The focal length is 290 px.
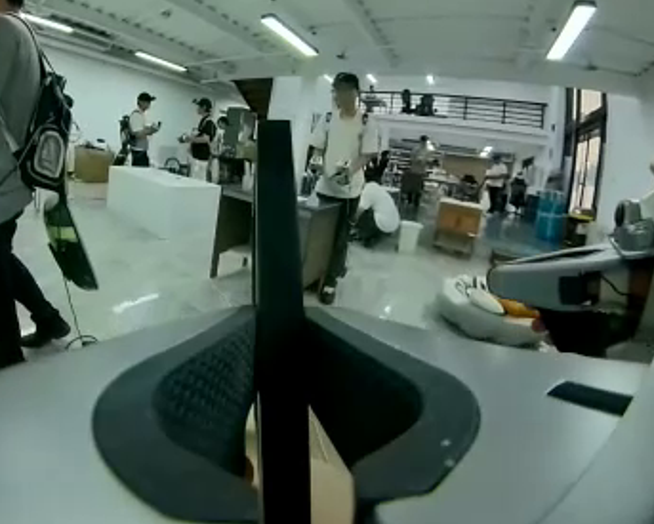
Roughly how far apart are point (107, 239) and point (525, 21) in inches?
200.35

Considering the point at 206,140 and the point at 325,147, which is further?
the point at 206,140

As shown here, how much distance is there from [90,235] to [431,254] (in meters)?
4.24

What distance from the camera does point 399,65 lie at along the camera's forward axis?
393.1cm

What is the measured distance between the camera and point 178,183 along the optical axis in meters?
2.81

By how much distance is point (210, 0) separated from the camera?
2.40m

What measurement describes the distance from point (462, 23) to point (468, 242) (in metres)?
2.99

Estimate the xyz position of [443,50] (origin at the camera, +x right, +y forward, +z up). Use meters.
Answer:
(1.877, 3.414, 2.950)

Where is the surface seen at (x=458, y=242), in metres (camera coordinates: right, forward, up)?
(1.972, 4.310, 0.213)

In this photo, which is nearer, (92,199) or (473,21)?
(473,21)

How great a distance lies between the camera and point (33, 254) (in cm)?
162.9

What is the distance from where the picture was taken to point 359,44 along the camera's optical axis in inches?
139.88

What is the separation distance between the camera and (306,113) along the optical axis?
4771mm

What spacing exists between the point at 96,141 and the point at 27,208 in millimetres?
2528

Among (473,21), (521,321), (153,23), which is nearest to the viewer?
(521,321)

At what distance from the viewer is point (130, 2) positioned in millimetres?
2228

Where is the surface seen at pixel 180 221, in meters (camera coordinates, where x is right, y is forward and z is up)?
(-1.567, 2.833, 0.368)

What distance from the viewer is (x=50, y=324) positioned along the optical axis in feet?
3.52

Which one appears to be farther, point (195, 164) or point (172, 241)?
point (195, 164)

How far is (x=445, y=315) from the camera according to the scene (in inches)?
91.83

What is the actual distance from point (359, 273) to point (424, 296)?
67.9cm

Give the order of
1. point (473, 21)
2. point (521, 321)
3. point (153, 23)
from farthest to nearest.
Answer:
point (153, 23) → point (473, 21) → point (521, 321)

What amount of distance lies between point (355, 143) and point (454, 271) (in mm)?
2296
